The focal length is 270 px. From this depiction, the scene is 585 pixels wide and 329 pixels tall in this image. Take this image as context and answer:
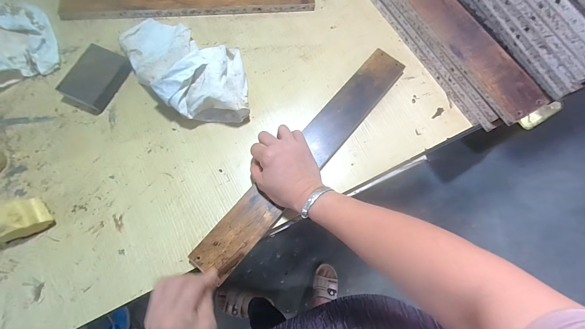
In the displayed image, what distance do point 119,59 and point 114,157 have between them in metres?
0.176

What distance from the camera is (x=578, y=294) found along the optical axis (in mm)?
1321

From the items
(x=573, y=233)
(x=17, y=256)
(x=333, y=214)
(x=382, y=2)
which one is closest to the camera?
(x=333, y=214)

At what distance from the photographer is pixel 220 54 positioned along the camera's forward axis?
16.96 inches

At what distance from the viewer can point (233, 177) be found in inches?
16.75

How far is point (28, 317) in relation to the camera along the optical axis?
0.357 meters

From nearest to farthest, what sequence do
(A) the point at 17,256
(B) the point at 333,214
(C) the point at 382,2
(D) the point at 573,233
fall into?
(B) the point at 333,214
(A) the point at 17,256
(C) the point at 382,2
(D) the point at 573,233

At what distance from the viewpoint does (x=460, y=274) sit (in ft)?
0.674

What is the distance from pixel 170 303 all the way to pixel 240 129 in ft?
0.868

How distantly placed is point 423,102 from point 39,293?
0.648 metres

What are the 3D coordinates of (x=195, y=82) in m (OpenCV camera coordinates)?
(-0.151, -0.127, 0.419)

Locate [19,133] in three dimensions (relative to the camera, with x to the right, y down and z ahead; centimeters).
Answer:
(-42.5, -4.8, 42.0)

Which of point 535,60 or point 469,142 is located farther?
point 469,142

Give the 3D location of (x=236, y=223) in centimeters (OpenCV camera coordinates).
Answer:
(-8.0, 8.4, 39.0)

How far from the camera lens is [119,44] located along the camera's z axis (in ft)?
1.571

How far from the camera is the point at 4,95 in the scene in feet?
1.474

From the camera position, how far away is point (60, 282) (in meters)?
0.368

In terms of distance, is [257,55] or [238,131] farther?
[257,55]

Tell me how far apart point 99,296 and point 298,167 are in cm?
32.3

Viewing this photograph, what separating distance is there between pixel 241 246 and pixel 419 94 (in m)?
0.394

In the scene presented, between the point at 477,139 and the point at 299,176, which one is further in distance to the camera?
the point at 477,139

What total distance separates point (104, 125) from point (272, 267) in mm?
948

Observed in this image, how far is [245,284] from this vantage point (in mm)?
1173
